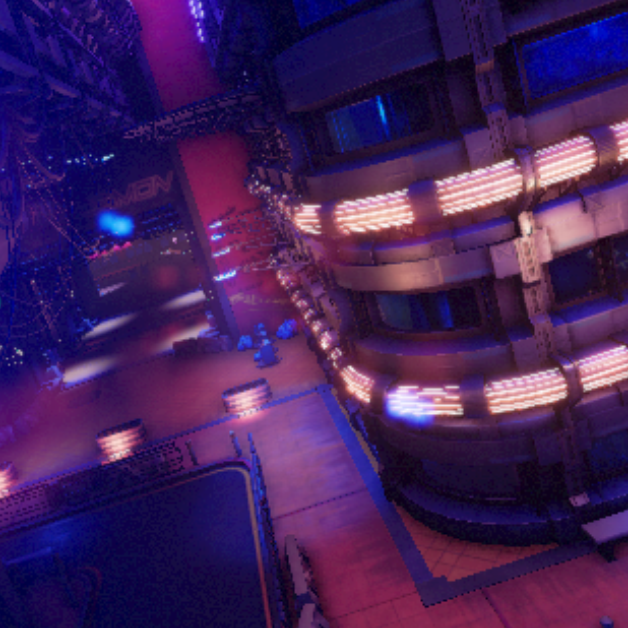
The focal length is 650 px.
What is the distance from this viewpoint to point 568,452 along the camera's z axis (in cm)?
1592

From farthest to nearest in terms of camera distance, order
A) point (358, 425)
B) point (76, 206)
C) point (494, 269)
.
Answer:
point (76, 206), point (358, 425), point (494, 269)

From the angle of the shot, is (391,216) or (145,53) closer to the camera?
(391,216)

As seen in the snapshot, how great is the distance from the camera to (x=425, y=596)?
52.8 ft

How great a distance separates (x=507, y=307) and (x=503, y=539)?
19.8ft

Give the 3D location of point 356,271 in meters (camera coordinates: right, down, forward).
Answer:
(0.97, -1.07, 16.35)

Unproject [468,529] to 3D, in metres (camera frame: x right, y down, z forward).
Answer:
(3.87, 5.55, 17.46)

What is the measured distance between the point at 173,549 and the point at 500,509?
10364 millimetres

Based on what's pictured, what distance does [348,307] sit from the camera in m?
18.4

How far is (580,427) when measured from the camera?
16.0m

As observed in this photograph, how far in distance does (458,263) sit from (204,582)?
38.8ft

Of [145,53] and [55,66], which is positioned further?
[145,53]

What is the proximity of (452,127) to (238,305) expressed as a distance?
83.0 feet

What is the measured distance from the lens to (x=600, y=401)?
633 inches

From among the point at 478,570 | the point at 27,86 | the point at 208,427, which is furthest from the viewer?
the point at 208,427

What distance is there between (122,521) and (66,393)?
61.4ft

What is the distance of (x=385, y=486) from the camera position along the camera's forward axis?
19959 millimetres

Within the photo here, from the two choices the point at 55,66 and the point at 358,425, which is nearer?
the point at 55,66

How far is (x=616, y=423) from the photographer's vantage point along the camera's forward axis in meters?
16.3

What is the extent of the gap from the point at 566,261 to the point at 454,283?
8.70 feet

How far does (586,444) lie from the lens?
16160mm

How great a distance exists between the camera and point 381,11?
526 inches

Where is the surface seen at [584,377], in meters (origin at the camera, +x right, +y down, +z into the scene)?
(5.75, 1.35, 14.90)
